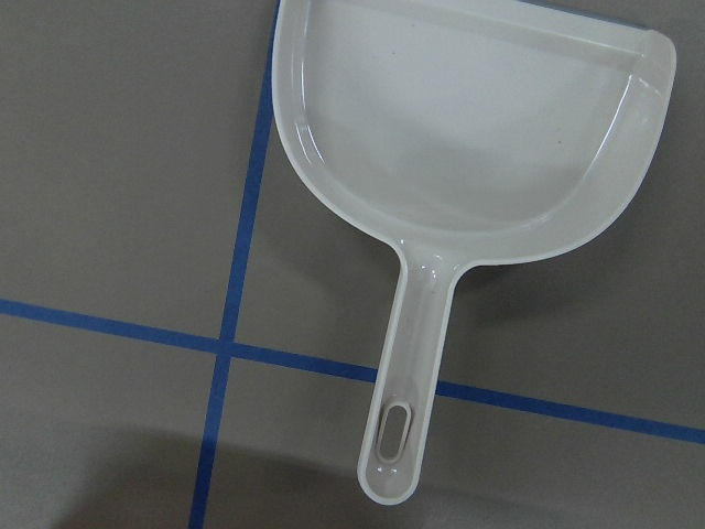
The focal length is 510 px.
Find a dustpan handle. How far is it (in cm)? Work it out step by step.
Location: (408, 375)
Endpoints: (382, 502), (431, 256)
Span in pixels = √((431 − 382)² + (502 − 256)²) = 251 px
Actual span ≈ 13.0 cm
Depth = focal length × actual span ÷ span in pixels = 510 × 13.0 ÷ 251 = 26.4 cm
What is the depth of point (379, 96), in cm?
32.4
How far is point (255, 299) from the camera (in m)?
0.34
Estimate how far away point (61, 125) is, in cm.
32.8
